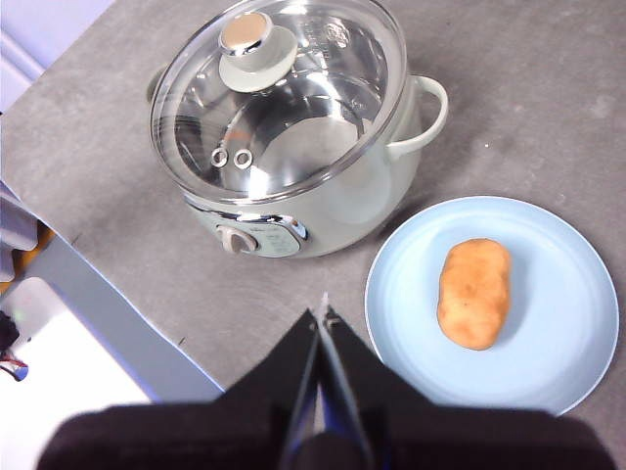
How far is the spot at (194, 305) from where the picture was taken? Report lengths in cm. 47.9 centimeters
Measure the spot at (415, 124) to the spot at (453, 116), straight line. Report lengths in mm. 139 millimeters
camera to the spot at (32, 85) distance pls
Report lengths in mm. 738 millimeters
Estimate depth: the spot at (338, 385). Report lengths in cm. 9.2 centimeters
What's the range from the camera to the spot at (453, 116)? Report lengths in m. 0.490 meters
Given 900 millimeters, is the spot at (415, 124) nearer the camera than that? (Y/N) Y
